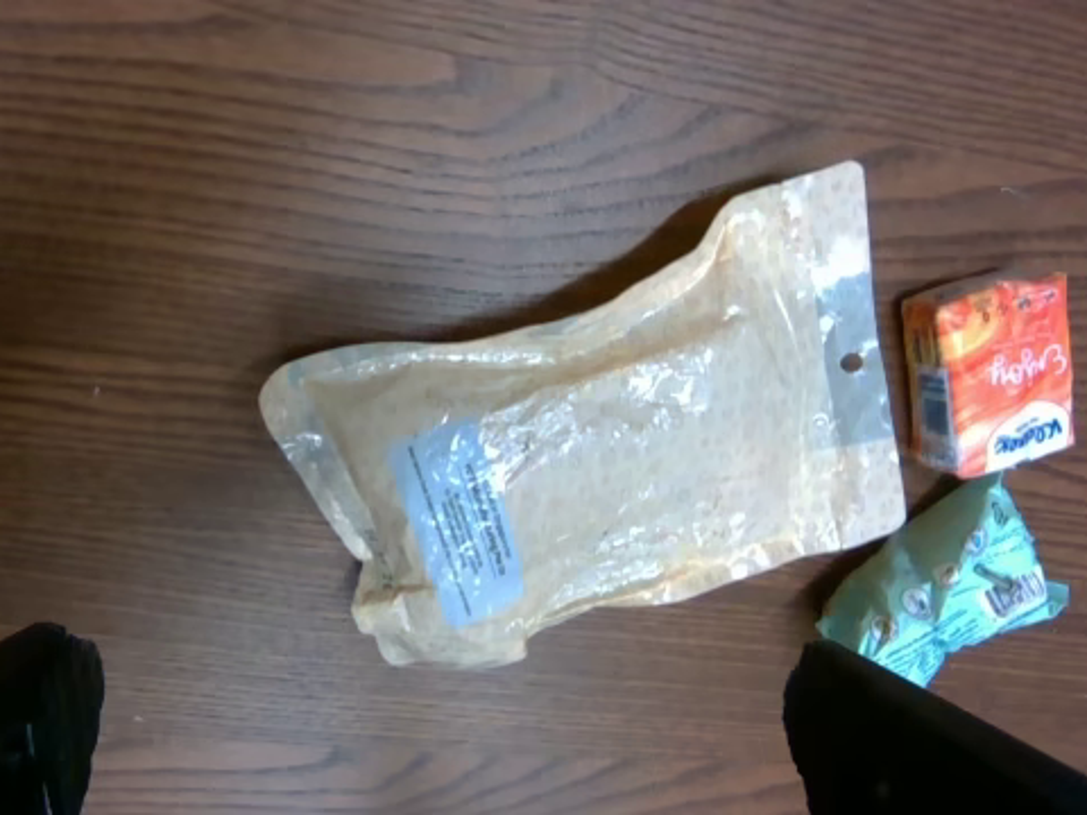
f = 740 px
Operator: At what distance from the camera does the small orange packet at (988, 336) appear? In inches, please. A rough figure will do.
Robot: It's 11 in away.
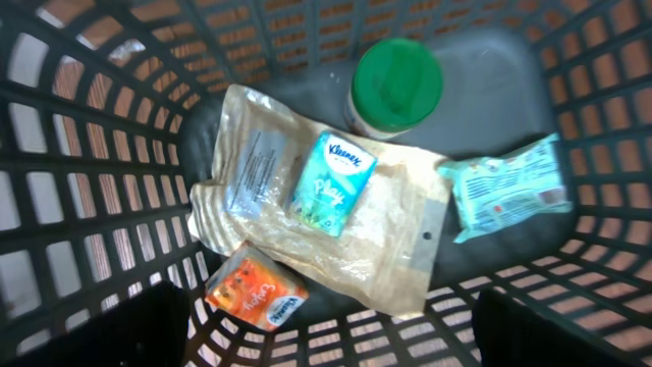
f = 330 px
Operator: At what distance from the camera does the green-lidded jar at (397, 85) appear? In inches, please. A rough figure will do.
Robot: It's 9 in away.
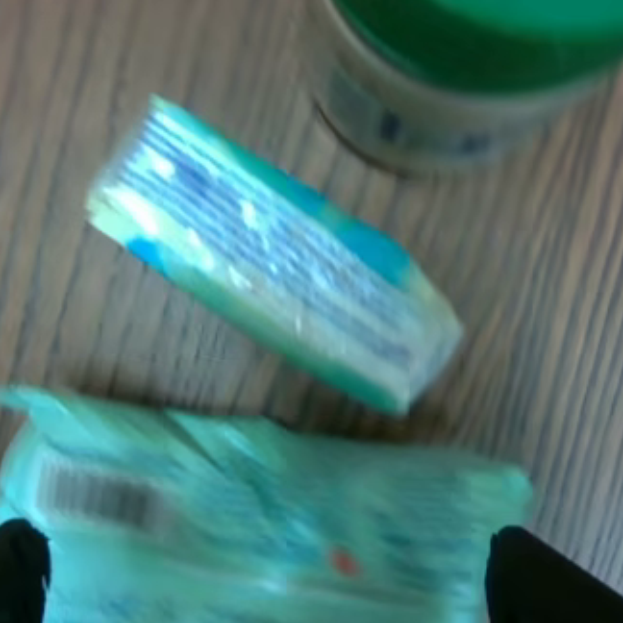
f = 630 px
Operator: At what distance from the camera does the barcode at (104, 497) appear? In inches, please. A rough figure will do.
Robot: It's 6 in away.
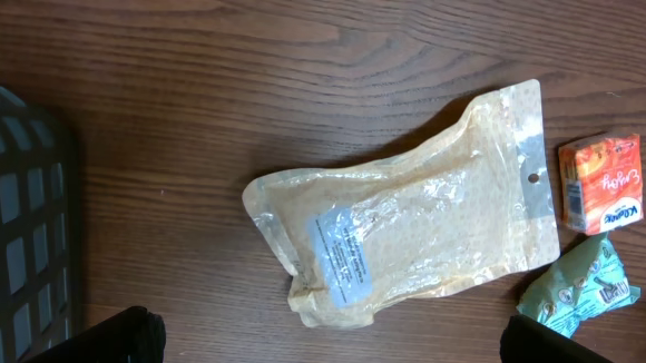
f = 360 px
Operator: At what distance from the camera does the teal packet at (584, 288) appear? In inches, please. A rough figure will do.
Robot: It's 12 in away.
